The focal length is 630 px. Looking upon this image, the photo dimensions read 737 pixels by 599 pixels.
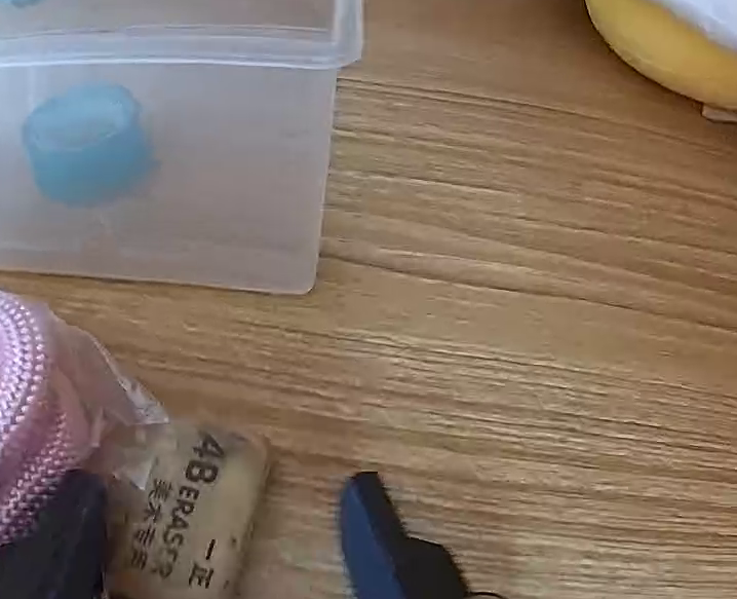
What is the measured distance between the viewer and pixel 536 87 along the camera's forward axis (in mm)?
249

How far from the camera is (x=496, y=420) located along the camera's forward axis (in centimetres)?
14.8

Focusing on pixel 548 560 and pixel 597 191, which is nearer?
pixel 548 560

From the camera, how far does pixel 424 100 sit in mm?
233

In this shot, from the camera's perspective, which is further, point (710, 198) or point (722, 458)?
point (710, 198)

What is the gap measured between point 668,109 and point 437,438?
0.658 ft

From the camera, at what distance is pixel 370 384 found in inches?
5.96

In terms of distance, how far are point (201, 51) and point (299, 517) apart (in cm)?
9.5

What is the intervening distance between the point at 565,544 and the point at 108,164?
5.20 inches

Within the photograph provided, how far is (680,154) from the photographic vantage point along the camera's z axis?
0.232 m

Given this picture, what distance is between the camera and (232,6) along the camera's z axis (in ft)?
0.825

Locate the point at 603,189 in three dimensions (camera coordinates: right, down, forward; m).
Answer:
(0.083, -0.038, 0.210)

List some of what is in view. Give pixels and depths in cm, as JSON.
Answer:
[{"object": "eraser", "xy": [195, 526], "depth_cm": 11.7}]

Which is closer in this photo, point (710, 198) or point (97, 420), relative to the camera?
point (97, 420)

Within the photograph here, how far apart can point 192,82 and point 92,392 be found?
0.214ft

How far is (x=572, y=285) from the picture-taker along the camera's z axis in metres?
0.179

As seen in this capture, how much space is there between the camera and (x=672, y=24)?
0.202 meters

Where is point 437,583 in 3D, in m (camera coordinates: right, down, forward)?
(0.011, 0.040, 0.085)
